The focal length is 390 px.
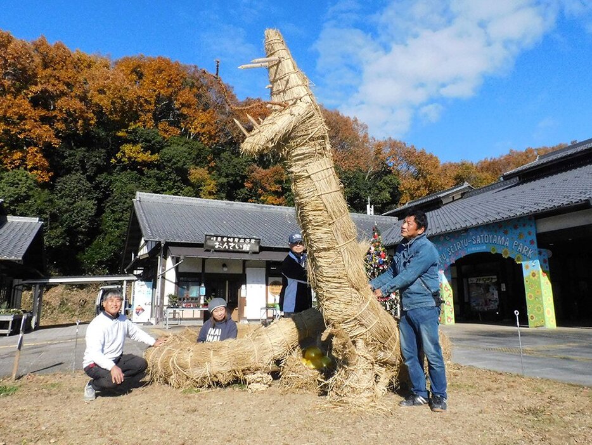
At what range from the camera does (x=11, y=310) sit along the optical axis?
486 inches

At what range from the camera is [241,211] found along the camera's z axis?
21.1 meters

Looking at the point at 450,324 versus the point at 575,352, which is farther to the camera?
the point at 450,324

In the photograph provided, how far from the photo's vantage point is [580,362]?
17.5 feet

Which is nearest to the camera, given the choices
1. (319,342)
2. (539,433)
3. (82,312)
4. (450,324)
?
(539,433)

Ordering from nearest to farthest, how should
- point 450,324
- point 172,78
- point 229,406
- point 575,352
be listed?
1. point 229,406
2. point 575,352
3. point 450,324
4. point 172,78

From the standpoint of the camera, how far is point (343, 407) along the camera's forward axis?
331 centimetres

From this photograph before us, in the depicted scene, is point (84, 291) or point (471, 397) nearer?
point (471, 397)

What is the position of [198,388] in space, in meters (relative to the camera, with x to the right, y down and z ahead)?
(-1.03, 1.77, 4.13)

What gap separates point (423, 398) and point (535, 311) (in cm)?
980

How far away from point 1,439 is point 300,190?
2.94 metres

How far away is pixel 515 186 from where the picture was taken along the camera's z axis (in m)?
15.8

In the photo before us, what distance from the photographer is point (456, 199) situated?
786 inches

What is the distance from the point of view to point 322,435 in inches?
110

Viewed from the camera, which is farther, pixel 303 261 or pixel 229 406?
pixel 303 261

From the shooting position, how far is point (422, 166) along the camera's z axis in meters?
32.9

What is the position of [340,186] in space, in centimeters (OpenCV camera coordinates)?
(42, -34, 367)

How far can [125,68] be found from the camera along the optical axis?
2978 cm

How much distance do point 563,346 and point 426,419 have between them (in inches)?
226

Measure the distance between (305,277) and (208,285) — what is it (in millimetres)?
12204

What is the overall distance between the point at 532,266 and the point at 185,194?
20.6 m

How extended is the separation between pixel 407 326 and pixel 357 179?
92.2 ft

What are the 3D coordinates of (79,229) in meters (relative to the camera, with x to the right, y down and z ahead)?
(-13.13, 0.42, 23.55)
